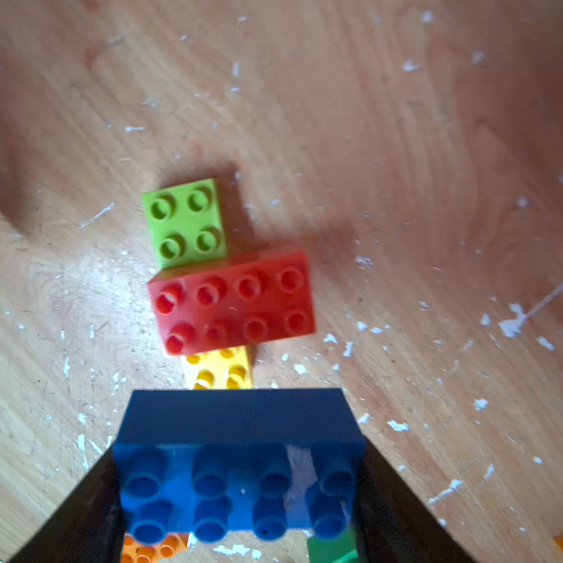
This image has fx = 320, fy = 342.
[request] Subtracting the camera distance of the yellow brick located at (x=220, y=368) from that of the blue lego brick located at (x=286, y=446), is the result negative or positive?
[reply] Negative
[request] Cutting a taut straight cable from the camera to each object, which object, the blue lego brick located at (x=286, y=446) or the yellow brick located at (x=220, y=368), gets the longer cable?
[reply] The yellow brick
